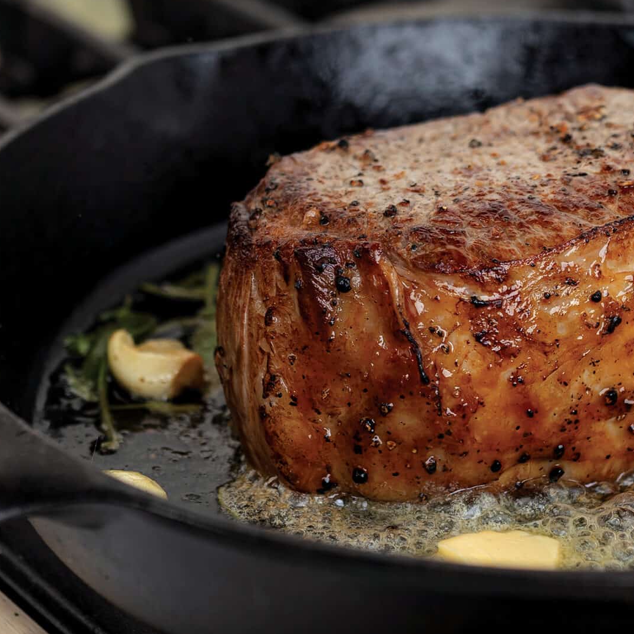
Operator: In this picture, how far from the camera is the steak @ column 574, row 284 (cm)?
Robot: 48.7 cm
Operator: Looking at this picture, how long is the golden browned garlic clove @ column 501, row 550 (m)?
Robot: 0.027 m
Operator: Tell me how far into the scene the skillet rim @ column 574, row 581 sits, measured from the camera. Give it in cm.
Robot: 37.4 cm
